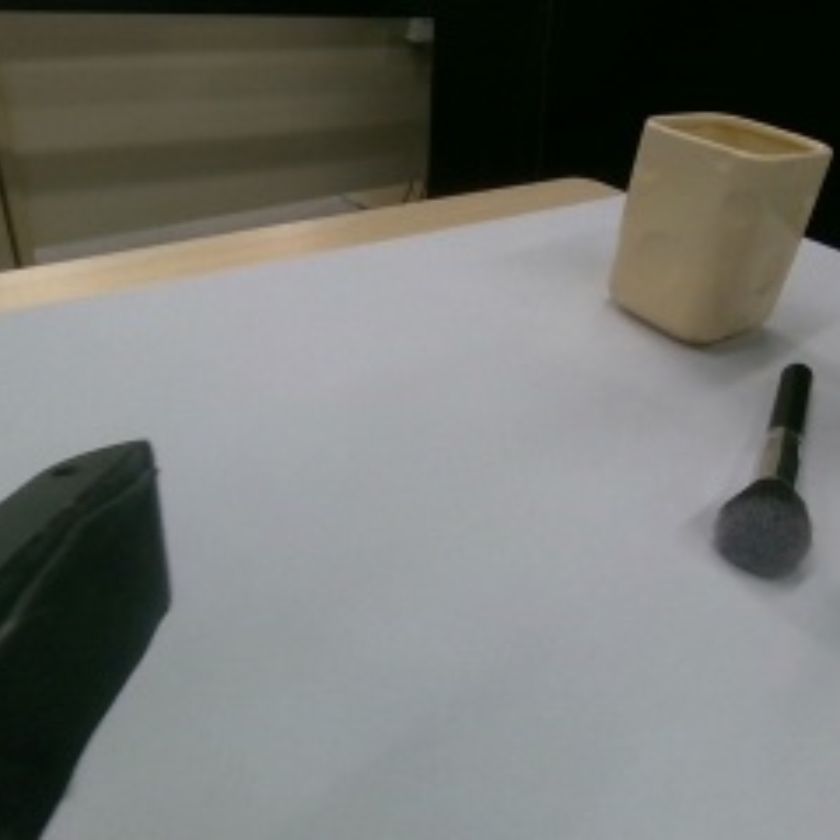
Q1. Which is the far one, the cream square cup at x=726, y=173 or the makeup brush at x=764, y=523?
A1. Farther: the cream square cup

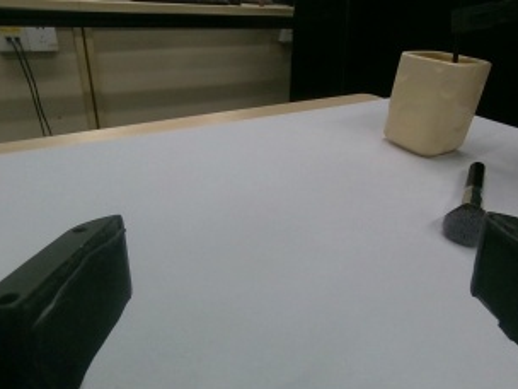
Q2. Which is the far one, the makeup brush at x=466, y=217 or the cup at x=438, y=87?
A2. Farther: the cup

